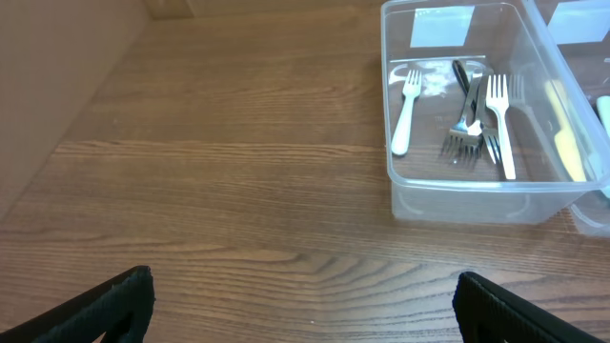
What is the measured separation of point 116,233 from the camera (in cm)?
40.8

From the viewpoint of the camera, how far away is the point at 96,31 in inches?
23.40

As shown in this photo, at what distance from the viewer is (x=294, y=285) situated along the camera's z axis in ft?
1.105

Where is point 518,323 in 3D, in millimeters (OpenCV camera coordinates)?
(47, 33, 68)

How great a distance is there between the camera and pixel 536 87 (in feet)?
1.231

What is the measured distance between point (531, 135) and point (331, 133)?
26.1 centimetres

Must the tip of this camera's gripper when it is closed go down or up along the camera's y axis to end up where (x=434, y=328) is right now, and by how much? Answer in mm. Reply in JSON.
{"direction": "down", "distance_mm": 115}

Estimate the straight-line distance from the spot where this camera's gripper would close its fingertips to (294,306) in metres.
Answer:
0.253

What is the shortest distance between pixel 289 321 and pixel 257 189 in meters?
0.170

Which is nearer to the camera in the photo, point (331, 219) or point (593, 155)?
point (593, 155)

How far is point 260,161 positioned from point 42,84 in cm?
39.3

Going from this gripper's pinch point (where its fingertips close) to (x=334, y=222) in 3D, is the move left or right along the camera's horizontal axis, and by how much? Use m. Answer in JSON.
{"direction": "right", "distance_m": 0.034}

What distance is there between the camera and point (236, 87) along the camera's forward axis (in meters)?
0.542

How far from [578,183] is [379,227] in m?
0.183

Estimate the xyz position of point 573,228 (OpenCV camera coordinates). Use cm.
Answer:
(28.5, 5.9, 32.6)

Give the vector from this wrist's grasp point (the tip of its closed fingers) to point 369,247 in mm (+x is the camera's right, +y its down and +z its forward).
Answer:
(72, 50, 252)

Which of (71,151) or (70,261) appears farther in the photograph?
(71,151)

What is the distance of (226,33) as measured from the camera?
64.7 centimetres

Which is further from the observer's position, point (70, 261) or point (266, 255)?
point (70, 261)

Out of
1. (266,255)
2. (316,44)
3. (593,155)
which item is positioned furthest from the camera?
(316,44)

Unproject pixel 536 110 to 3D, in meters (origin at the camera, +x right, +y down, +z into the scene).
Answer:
(0.290, -0.080, 0.387)

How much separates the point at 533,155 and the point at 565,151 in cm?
3.6

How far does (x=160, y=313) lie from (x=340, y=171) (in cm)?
27.0

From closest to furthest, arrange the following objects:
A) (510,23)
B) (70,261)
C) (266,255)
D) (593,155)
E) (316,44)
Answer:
(593,155) < (266,255) < (70,261) < (510,23) < (316,44)

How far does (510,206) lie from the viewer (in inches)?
11.67

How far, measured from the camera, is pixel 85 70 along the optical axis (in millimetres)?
574

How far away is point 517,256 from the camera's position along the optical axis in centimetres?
31.9
